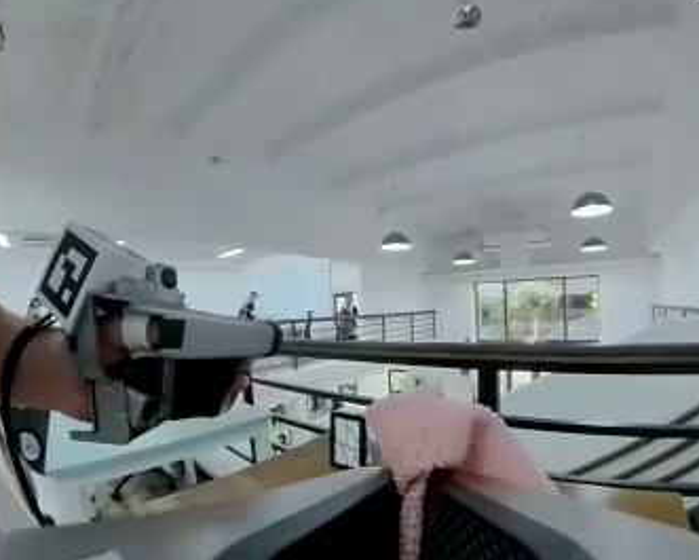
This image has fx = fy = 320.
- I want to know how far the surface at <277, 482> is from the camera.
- 2.4 ft
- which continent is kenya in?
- kenya is in africa.
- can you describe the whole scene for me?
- this is a big, bright room with a white ceiling, dome-shaped hanging lamps and a large window at the far end with greenery outside. up close there's a dark metal railing, a pink cloth draped over a grey edge, and an arm with a device that has a black and white square marker on it. a few people are standing in the background behind another railing.
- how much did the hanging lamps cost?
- i can't tell what the lamps cost from a photo.
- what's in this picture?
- it's a view from an upper level of a bright white indoor space, with a hand-held device near a dark railing and a pink cloth in front.
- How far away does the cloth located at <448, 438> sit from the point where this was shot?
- 0.3 ft
